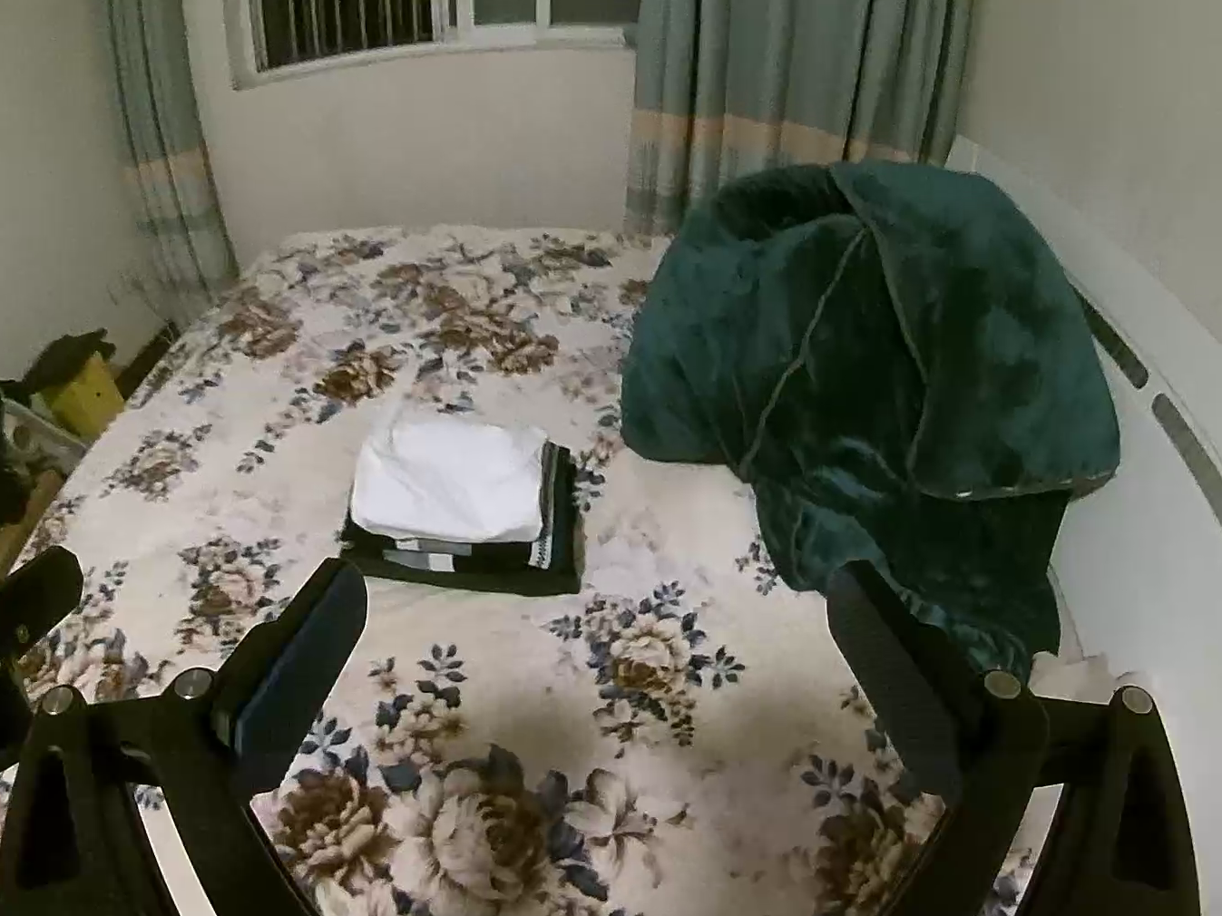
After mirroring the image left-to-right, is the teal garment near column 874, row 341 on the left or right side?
Left.
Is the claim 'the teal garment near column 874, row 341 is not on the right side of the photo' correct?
No.
